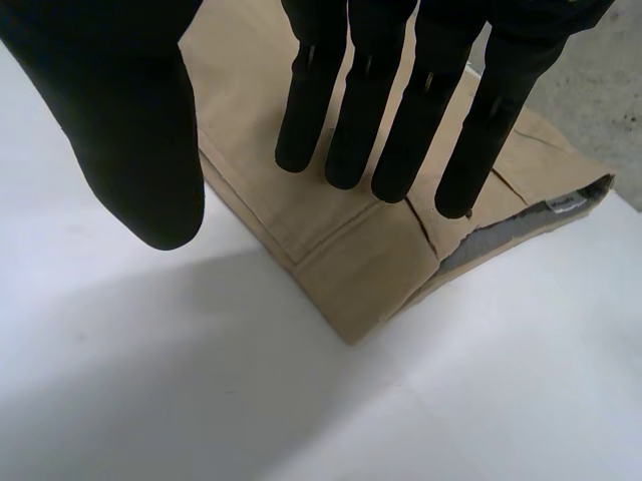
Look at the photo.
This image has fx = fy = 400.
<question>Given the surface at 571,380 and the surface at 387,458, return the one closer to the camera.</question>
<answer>The surface at 387,458.</answer>
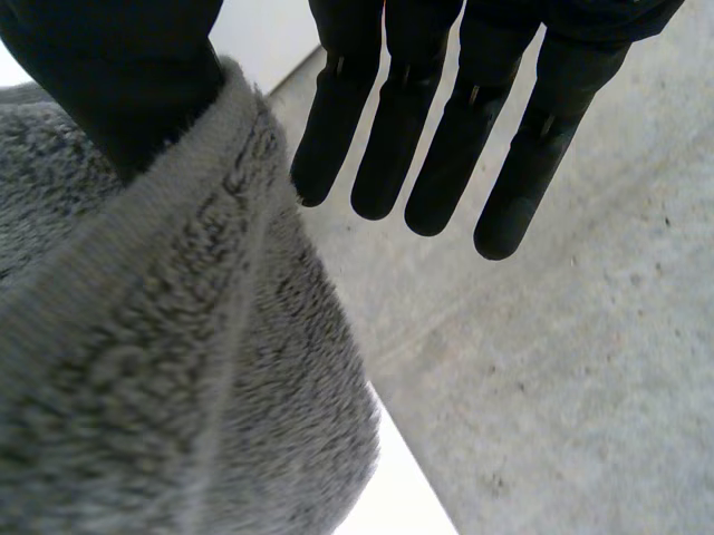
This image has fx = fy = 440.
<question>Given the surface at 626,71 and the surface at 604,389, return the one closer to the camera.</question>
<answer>The surface at 604,389.</answer>
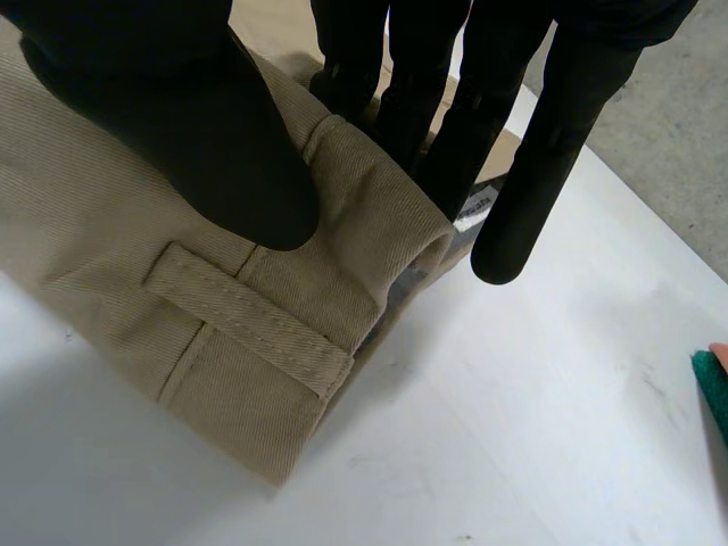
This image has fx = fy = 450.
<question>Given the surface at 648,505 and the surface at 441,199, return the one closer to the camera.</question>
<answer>The surface at 441,199.</answer>
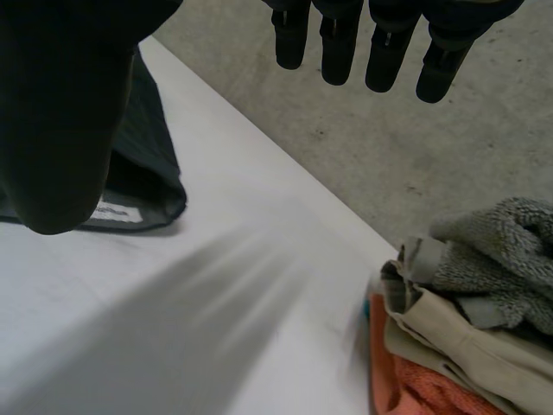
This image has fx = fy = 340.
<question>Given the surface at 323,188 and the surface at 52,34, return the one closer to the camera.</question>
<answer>The surface at 52,34.</answer>
